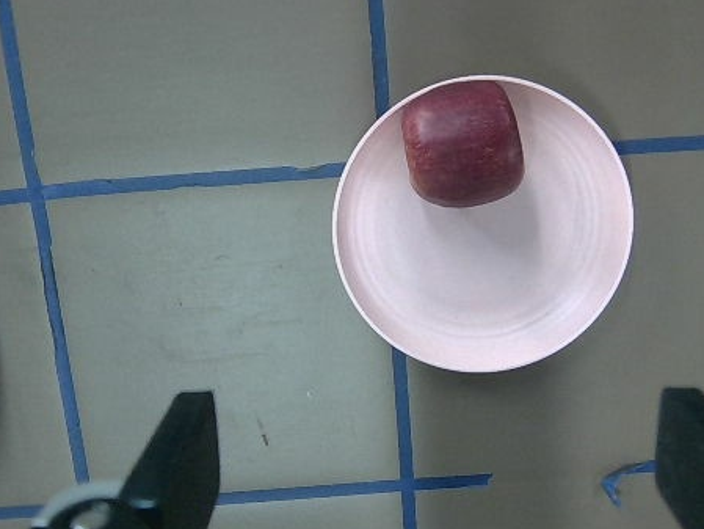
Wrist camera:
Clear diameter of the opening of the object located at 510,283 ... 18.5 centimetres
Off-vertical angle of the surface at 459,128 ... 69°
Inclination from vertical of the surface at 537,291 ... 81°
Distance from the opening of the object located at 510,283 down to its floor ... 2.1 centimetres
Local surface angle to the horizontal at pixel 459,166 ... 14°
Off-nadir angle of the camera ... 14°
